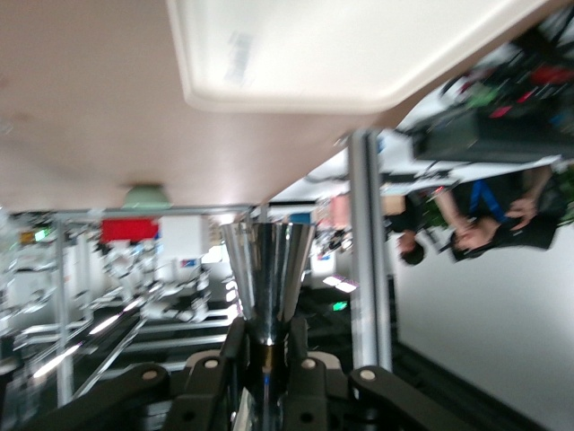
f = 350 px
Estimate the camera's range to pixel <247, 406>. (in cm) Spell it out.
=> fourteen centimetres
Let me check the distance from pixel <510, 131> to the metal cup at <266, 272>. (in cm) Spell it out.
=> forty-four centimetres
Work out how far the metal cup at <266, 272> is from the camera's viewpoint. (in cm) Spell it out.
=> thirteen centimetres
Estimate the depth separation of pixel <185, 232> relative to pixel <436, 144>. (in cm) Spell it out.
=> one hundred eighty-six centimetres
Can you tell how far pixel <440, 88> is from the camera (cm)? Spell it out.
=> thirty-eight centimetres
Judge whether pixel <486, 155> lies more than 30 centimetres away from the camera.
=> yes
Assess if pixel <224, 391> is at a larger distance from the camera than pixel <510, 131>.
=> no
